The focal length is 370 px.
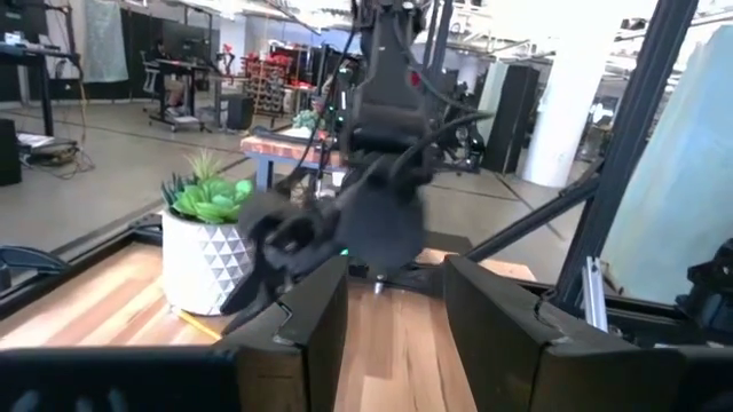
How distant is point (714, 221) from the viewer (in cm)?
216.6

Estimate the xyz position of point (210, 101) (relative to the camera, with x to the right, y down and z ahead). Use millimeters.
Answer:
(-2438, -1658, 5676)

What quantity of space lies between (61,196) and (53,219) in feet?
1.432

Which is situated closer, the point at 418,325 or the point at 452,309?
the point at 452,309

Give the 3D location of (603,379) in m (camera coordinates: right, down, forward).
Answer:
(0.030, 0.022, 0.047)

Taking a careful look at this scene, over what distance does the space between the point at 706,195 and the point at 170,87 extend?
614.1 cm

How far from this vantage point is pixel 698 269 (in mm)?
618

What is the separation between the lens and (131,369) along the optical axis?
0.114 feet

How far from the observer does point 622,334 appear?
606 millimetres

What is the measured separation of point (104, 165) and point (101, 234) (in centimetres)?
159.5

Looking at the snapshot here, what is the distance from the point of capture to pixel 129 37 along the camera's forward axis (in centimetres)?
525.3

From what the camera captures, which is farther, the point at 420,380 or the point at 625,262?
the point at 625,262

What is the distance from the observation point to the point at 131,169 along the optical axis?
3.559 metres

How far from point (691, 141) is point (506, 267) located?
2225 mm

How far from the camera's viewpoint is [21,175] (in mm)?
3000

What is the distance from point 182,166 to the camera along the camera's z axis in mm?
3938

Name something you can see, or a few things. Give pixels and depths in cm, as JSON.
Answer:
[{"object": "plant", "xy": [209, 239], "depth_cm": 43.9}]

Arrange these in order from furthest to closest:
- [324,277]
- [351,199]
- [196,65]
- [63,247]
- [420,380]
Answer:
[196,65]
[63,247]
[420,380]
[351,199]
[324,277]
